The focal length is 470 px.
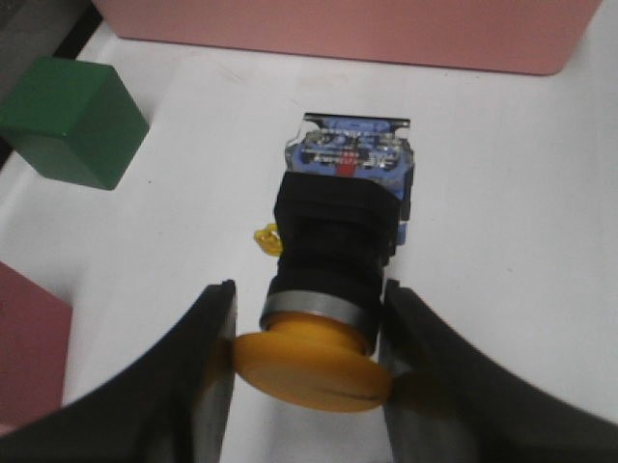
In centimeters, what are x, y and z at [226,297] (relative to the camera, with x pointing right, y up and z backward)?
(-2.0, -2.1, -11.1)

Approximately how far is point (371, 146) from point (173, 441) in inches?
3.62

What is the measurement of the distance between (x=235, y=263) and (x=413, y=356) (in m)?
0.16

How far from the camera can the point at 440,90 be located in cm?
27.8

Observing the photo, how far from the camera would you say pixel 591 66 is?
273 millimetres

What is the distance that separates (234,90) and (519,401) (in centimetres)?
26.5

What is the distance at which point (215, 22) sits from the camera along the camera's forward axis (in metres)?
0.29

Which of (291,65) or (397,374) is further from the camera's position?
(291,65)

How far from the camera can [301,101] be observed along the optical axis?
28.7cm

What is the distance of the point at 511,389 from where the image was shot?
0.233ft

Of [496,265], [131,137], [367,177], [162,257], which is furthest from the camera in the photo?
[131,137]

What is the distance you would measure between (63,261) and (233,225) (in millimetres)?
91

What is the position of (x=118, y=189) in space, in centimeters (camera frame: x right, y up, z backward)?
(-10.9, 1.2, -27.1)

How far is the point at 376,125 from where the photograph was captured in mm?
141

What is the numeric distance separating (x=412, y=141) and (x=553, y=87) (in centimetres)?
8.6

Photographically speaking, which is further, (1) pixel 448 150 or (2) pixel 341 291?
(1) pixel 448 150

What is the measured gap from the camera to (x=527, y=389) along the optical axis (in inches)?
2.81

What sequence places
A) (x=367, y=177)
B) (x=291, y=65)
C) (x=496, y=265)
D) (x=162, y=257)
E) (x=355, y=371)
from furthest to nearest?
(x=291, y=65) > (x=162, y=257) > (x=496, y=265) > (x=367, y=177) > (x=355, y=371)

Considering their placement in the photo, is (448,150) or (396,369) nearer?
(396,369)

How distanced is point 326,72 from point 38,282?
20.1 cm

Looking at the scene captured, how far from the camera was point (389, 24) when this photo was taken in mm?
262

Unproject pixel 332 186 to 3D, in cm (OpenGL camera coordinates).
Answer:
(0.6, 0.6, -12.3)

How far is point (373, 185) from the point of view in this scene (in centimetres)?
12.3
